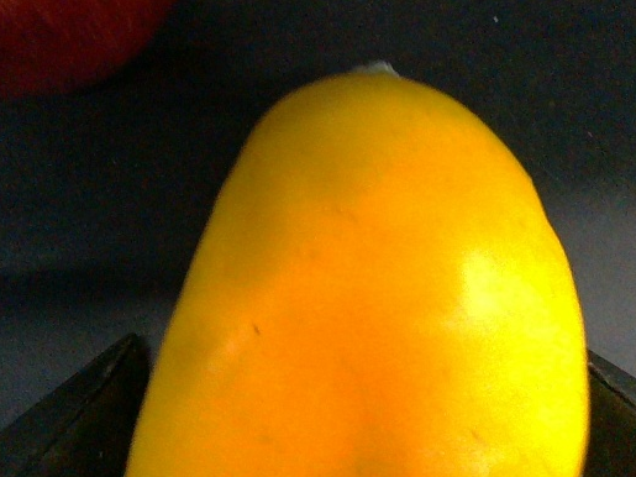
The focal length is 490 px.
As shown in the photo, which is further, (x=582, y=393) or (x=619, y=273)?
(x=619, y=273)

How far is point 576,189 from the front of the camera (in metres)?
0.121

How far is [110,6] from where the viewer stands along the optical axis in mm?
70

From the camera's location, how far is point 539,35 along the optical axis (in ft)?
0.415

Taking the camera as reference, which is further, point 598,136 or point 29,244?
point 598,136

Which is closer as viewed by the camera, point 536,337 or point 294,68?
point 536,337

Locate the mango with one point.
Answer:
(367, 331)

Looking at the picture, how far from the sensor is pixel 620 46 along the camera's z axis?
0.129 meters

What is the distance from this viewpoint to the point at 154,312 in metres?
0.104

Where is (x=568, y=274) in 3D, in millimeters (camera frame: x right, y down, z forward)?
(35, 5, 70)

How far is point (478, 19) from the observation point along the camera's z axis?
0.409 feet

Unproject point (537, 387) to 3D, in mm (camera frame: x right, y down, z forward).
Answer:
(27, 18, 62)

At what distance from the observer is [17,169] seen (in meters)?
0.106

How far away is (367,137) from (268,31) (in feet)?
0.221

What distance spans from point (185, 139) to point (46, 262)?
41 millimetres

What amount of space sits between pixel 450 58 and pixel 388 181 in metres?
0.074

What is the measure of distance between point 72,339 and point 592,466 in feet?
0.329

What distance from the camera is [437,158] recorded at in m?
0.064
